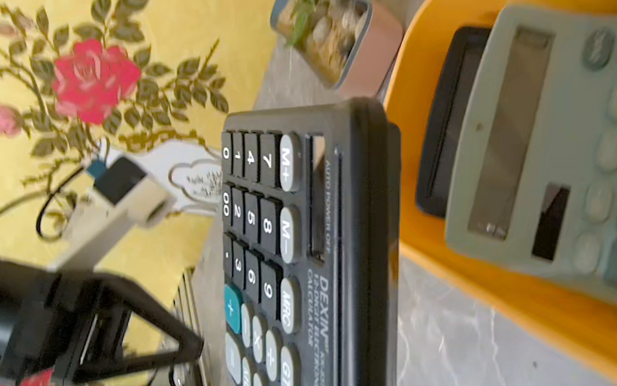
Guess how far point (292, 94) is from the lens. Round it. about 59 cm
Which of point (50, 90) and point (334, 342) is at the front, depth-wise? point (334, 342)
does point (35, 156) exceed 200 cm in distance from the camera no
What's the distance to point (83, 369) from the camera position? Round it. about 32 cm
